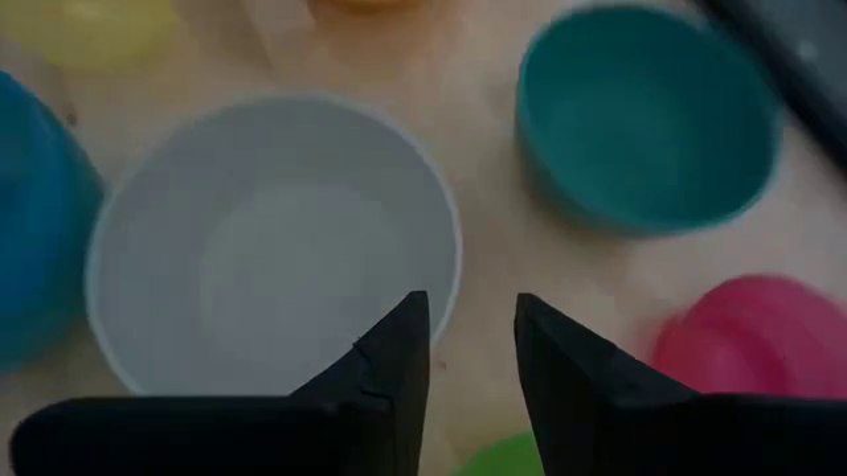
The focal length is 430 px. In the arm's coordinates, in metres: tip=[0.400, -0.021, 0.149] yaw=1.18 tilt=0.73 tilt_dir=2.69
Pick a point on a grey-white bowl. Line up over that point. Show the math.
Grey-white bowl: at (278, 225)
Going straight down, the gripper lands at: (431, 365)
Gap right in the picture ≈ -0.097 m
Gap up in the picture ≈ 0.084 m
Picture right, in the arm's axes = (cos(yaw), sin(yaw)) = (cos(1.18), sin(1.18)) = (0.381, 0.925)
Picture up, in the arm's axes = (-sin(yaw), cos(yaw)) = (-0.925, 0.381)
Move = gap right × picture right + gap up × picture up = -0.097 × (0.381, 0.925) + 0.084 × (-0.925, 0.381) = (-0.115, -0.058) m
Target = tip + move = (0.400, -0.021) + (-0.115, -0.058) = (0.285, -0.079) m
Distance to move = √((-0.115)² + (-0.058)²) = 0.129 m
Lined up to begin with (within 0.02 m)? 0.129 ≥ 0.02, so no
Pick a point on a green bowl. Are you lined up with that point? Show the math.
Green bowl: at (651, 124)
Going straight down, the gripper lands at: (431, 365)
Gap right in the picture ≈ 0.150 m
Gap up in the picture ≈ 0.158 m
Picture right, in the arm's axes = (cos(yaw), sin(yaw)) = (cos(1.18), sin(1.18)) = (0.381, 0.925)
Picture up, in the arm's axes = (-sin(yaw), cos(yaw)) = (-0.925, 0.381)
Move = gap right × picture right + gap up × picture up = 0.150 × (0.381, 0.925) + 0.158 × (-0.925, 0.381) = (-0.089, 0.199) m
Target = tip + move = (0.400, -0.021) + (-0.089, 0.199) = (0.311, 0.178) m
Distance to move = √((-0.089)² + 0.199²) = 0.218 m
Lined up (within 0.02 m)? 0.218 ≥ 0.02, so no
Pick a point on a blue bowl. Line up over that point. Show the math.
Blue bowl: at (50, 191)
Going straight down, the gripper lands at: (431, 365)
Gap right in the picture ≈ -0.171 m
Gap up in the picture ≈ 0.064 m
Picture right, in the arm's axes = (cos(yaw), sin(yaw)) = (cos(1.18), sin(1.18)) = (0.381, 0.925)
Picture up, in the arm's axes = (-sin(yaw), cos(yaw)) = (-0.925, 0.381)
Move = gap right × picture right + gap up × picture up = -0.171 × (0.381, 0.925) + 0.064 × (-0.925, 0.381) = (-0.124, -0.134) m
Target = tip + move = (0.400, -0.021) + (-0.124, -0.134) = (0.276, -0.155) m
Distance to move = √((-0.124)² + (-0.134)²) = 0.183 m
Lined up to begin with (within 0.02 m)? 0.183 ≥ 0.02, so no
